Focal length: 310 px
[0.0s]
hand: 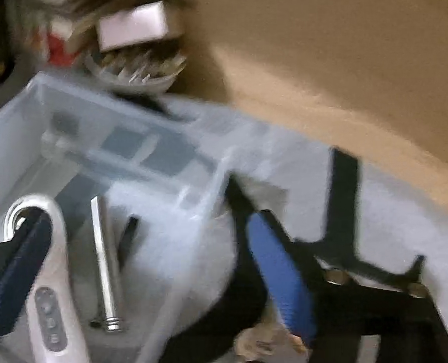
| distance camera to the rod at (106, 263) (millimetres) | 194 |
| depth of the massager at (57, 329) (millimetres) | 149 |
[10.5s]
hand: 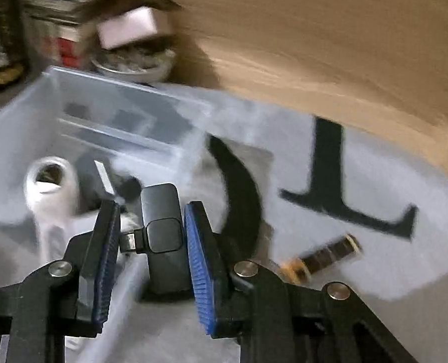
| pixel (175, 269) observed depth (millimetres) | 116 |
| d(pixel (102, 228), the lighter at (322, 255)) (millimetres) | 205 |
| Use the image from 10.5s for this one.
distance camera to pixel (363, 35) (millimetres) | 332 |
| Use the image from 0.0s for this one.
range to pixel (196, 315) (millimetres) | 206 |
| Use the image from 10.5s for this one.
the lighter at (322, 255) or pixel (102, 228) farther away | lighter at (322, 255) |
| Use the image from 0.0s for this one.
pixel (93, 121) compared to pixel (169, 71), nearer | pixel (93, 121) |
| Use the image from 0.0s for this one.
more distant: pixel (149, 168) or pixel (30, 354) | pixel (149, 168) |
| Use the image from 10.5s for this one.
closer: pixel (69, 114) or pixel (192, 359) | pixel (192, 359) |
